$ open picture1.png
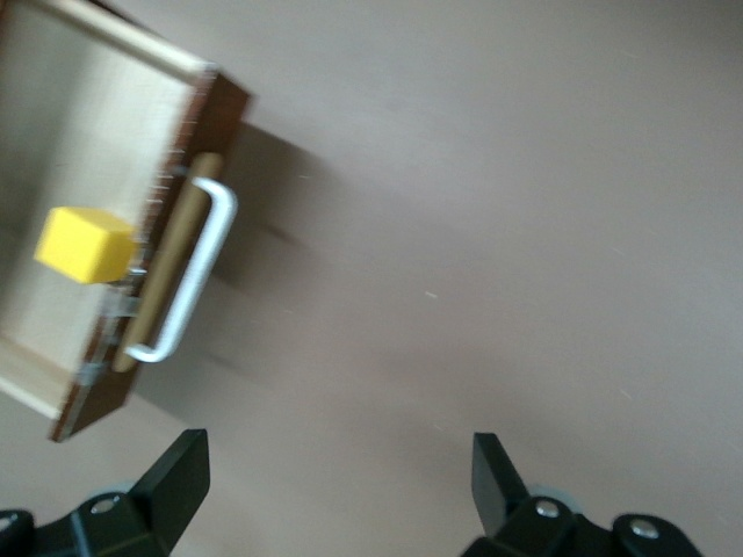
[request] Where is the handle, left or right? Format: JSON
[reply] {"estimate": "left"}
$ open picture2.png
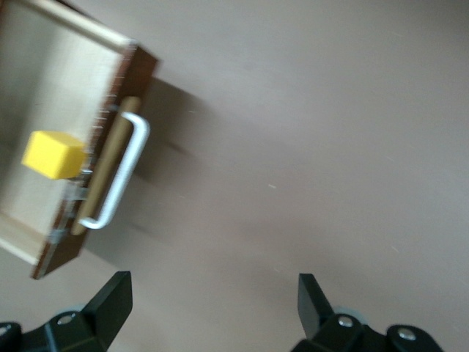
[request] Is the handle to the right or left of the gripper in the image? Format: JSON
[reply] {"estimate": "left"}
